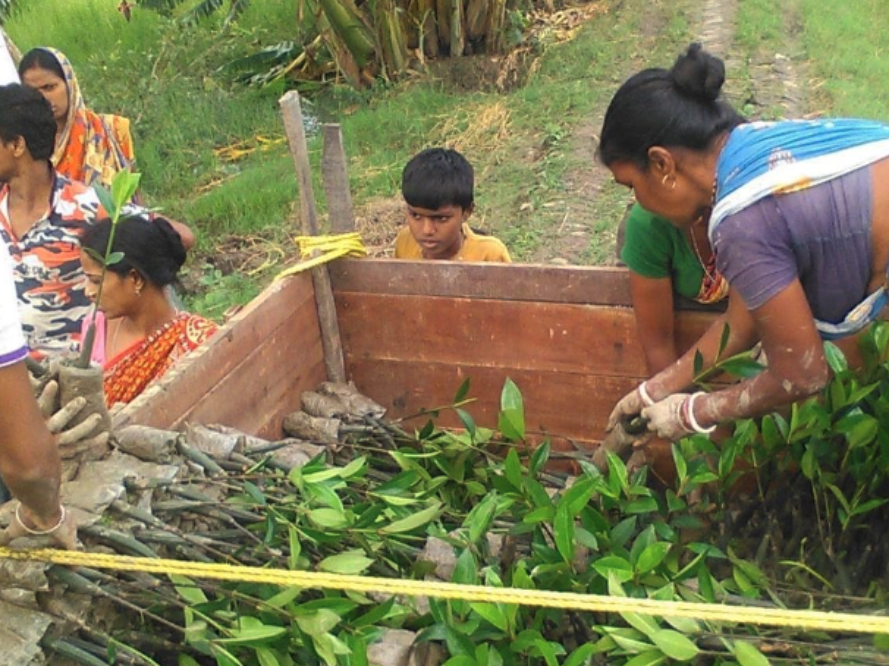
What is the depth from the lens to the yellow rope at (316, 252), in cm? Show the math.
Edges: (275, 278), (367, 253)
Actual size across the line of sight ≈ 24.9 cm
Apparent size = √((367 - 275)² + (278 - 253)²) = 95 px
Focal length ≈ 1010 px
Depth = focal length × actual size / apparent size = 1010 × 24.9 / 95 = 264.7 cm
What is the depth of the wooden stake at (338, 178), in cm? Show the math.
Edges: (328, 123), (343, 233)
Actual size across the line of sight ≈ 29.8 cm
Apparent size = √((343 - 328)² + (233 - 123)²) = 111 px
Depth = focal length × actual size / apparent size = 1010 × 29.8 / 111 = 271.2 cm
